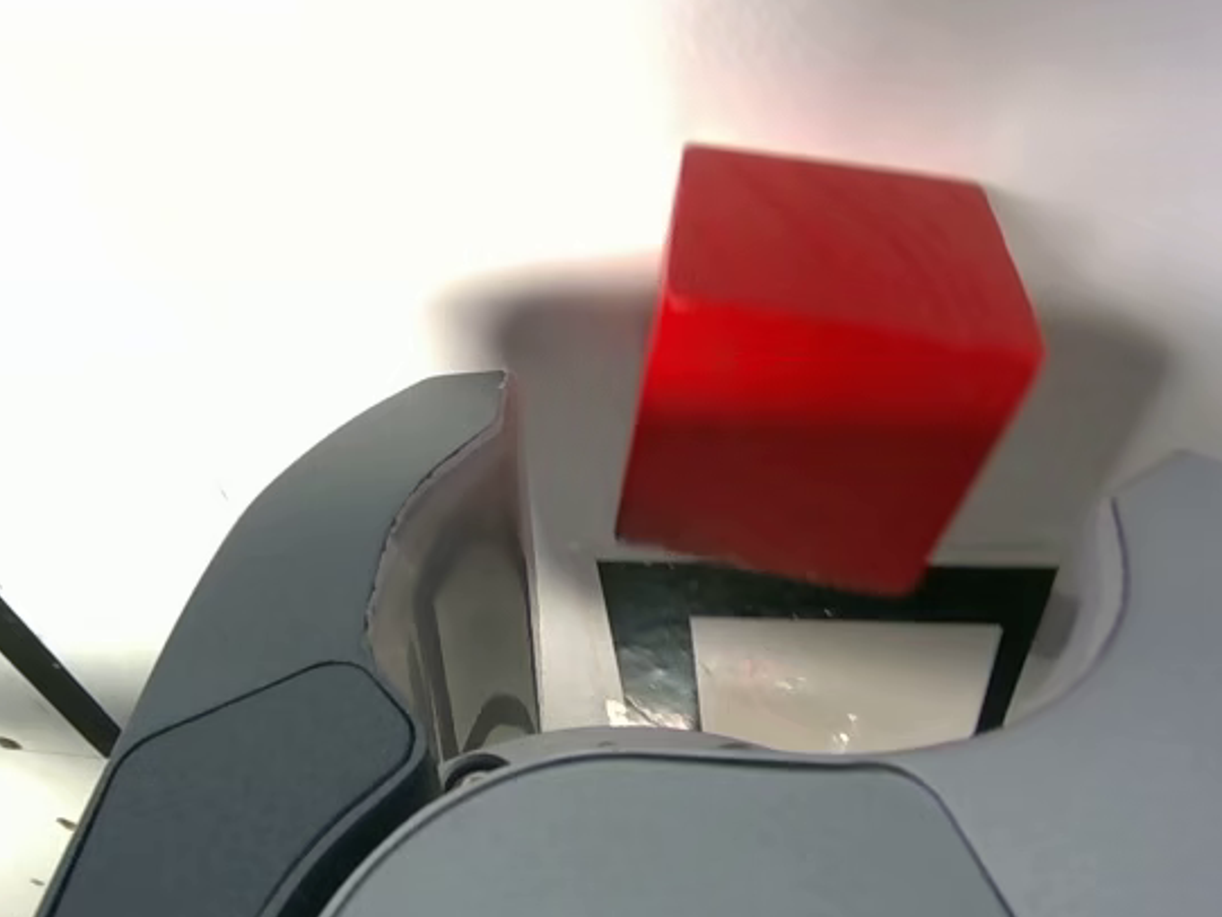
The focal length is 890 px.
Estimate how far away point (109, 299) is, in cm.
16.1
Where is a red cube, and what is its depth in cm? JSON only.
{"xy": [825, 369], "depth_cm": 9.6}
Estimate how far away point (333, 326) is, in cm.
15.5
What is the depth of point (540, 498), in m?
0.175
